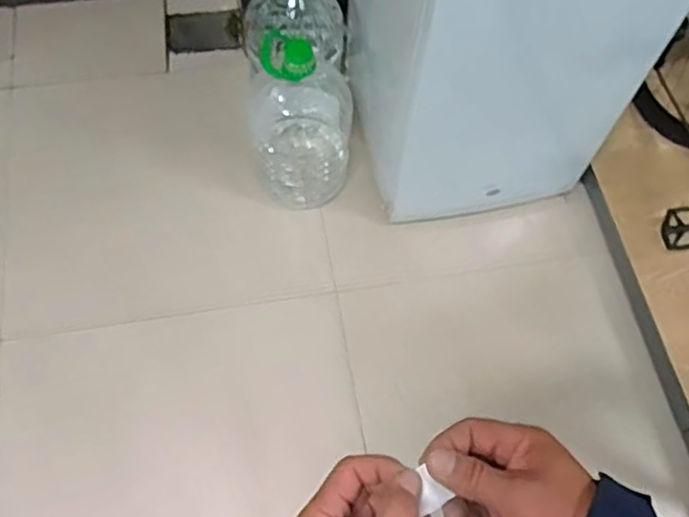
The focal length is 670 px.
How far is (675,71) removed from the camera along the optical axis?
1.605 m

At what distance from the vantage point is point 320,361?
1.516 metres

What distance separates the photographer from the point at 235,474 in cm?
143.2

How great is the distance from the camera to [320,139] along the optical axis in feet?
5.318

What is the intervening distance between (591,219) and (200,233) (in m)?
0.964

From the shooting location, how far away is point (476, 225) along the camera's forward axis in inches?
62.73

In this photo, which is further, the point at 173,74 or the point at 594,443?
the point at 173,74

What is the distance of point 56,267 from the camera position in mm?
1581

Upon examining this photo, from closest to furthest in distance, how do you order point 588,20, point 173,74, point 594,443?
point 588,20 < point 594,443 < point 173,74

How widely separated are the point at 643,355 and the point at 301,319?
795mm

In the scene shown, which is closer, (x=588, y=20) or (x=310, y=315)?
(x=588, y=20)

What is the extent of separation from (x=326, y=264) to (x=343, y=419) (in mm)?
368

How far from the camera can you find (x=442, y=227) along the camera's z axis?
1.592 metres

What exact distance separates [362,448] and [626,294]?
72.8 cm

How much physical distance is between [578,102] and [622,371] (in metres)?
0.615

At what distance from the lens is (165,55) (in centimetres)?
177.8

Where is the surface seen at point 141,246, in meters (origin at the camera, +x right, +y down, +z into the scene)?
(-0.495, -0.030, 1.625)

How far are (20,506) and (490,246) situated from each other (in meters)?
1.155

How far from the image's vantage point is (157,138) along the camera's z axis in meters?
1.756

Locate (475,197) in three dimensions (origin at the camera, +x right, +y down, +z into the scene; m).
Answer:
(0.308, -0.145, 1.569)

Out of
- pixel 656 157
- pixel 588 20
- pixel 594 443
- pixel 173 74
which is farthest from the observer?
pixel 173 74

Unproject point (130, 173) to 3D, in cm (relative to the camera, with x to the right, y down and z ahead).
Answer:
(-55.4, -22.1, 172.3)

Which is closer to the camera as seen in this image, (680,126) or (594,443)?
(594,443)
